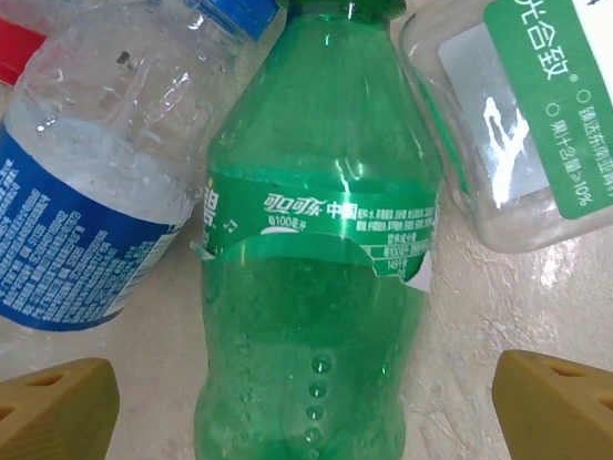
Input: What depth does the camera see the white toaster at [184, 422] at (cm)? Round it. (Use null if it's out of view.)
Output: null
Input: So how far away from us is the surface at [542, 384] in this picture (cm)? Round it.
Output: 8
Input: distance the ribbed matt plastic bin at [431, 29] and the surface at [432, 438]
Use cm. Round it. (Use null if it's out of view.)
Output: null
Input: depth from camera for the surface at [75, 443]
Use cm. Round it.
Output: 8
